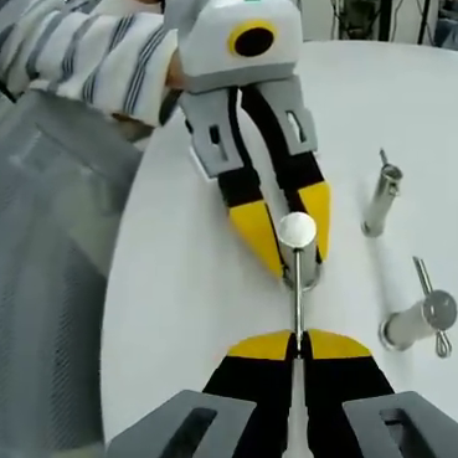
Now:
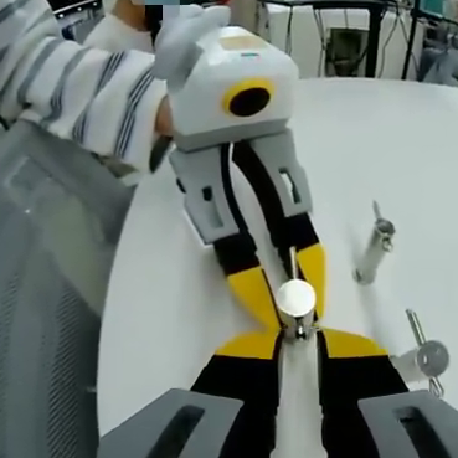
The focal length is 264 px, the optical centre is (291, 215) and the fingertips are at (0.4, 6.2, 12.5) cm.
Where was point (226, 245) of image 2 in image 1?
[230, 178]
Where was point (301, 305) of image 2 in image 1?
[301, 236]
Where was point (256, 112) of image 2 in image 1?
[261, 52]
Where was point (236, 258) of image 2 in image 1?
[240, 193]
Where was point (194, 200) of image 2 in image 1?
[201, 139]
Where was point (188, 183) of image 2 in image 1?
[195, 122]
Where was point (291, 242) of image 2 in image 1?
[296, 184]
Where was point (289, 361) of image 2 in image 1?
[292, 308]
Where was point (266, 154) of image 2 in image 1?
[272, 97]
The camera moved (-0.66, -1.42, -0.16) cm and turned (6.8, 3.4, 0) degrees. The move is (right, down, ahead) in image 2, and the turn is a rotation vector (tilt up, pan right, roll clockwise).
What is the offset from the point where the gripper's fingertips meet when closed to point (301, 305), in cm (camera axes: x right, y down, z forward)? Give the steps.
In image 1: (301, 236)
Lens distortion: too large to triangulate
Estimated depth ≈ 12.0 cm
Right of the camera ≈ 0.5 cm
Down from the camera ≈ 4.3 cm
Offset = (right, down, depth) - fingertips = (0.5, 4.3, 12.0) - (0.4, 6.2, 12.5) = (0.1, -1.9, -0.5) cm
Between the fingers? no
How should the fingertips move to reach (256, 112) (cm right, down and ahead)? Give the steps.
In image 1: (261, 52)
Lens distortion: too large to triangulate
Estimated depth ≈ 13.4 cm
Right of the camera ≈ -1.9 cm
Down from the camera ≈ -5.6 cm
Offset = (right, down, depth) - fingertips = (-1.9, -5.6, 13.4) - (0.4, 6.2, 12.5) = (-2.3, -11.8, 0.9) cm
Between the fingers? no
